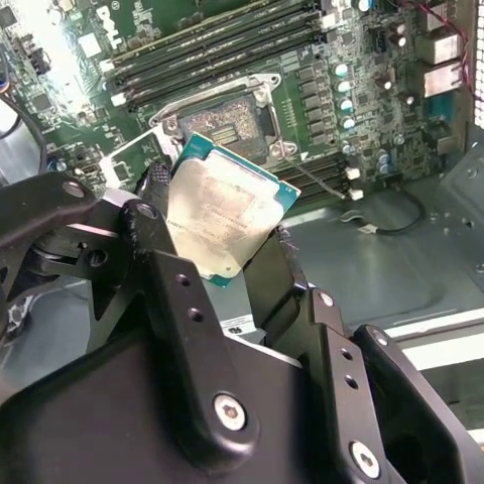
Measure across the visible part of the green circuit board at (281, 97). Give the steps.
Real size ≈ 32.0 cm
Edge pixels: (13, 97), (452, 97)
Size in the image = 452 − 13 = 439 px
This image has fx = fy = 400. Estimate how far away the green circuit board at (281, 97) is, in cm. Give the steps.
Depth = focal length × real size / size in the image = 400 × 32.0 / 439 = 29.2 cm
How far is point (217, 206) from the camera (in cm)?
14.3
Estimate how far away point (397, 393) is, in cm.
9.8
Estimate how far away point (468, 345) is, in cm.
22.6
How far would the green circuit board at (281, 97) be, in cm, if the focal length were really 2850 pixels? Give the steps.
Depth = focal length × real size / size in the image = 2850 × 32.0 / 439 = 207.7 cm
